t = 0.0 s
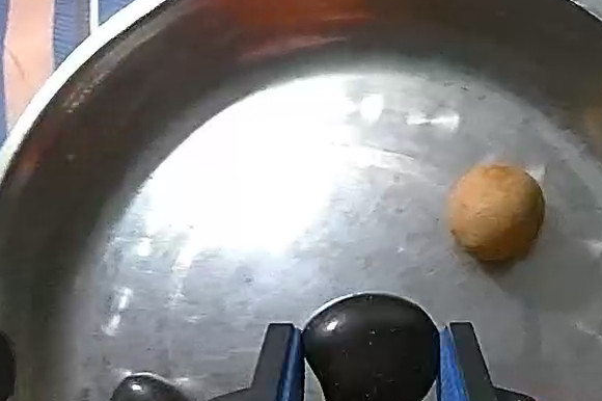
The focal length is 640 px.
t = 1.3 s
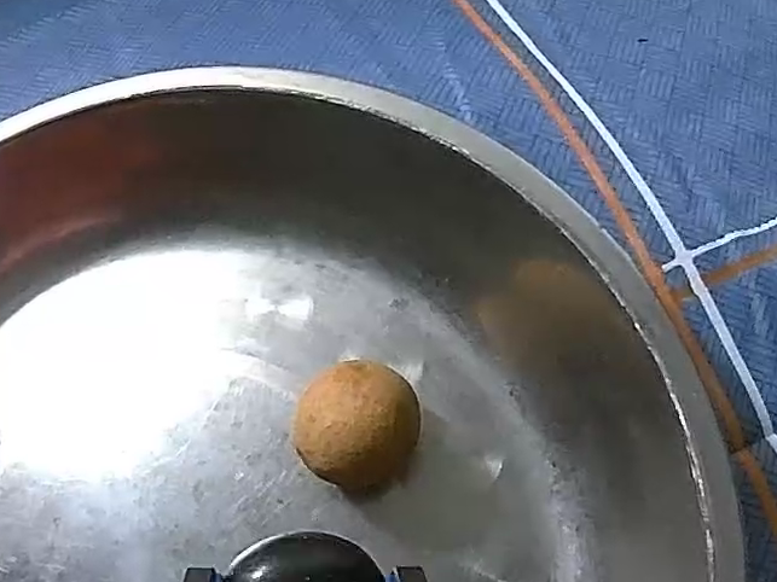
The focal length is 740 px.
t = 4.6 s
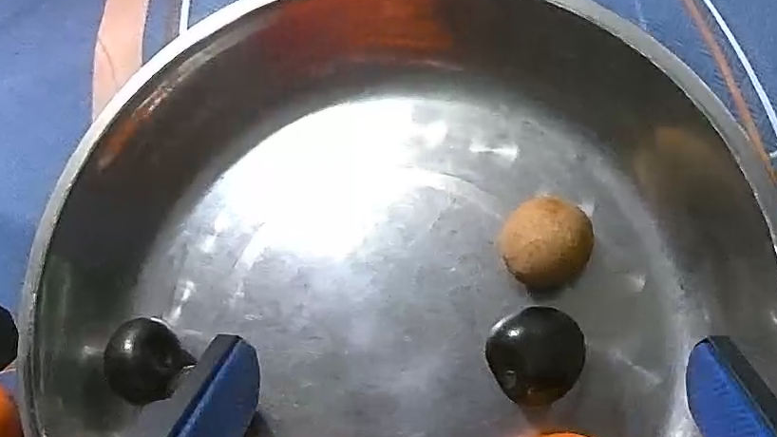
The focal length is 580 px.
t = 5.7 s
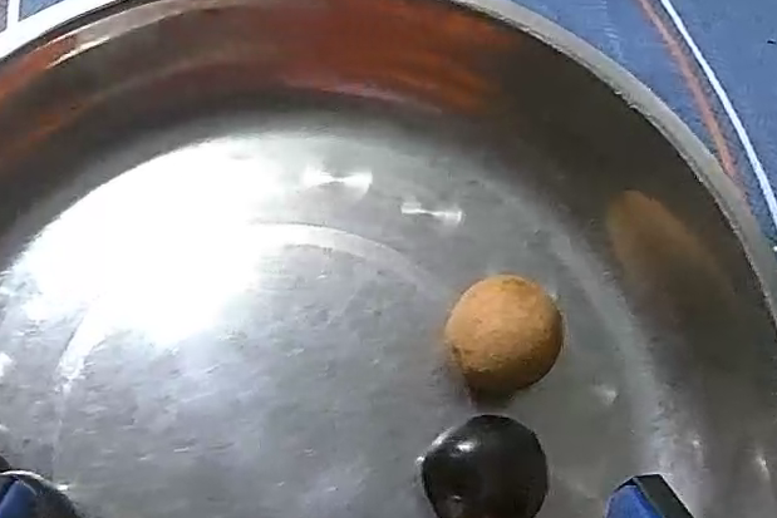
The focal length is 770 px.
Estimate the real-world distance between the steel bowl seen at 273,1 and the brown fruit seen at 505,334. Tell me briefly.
Looks like 3.8in.
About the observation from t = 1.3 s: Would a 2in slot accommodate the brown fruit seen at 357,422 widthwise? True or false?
True.
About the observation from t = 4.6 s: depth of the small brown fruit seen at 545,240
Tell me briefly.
Somewhere near 6.0in.
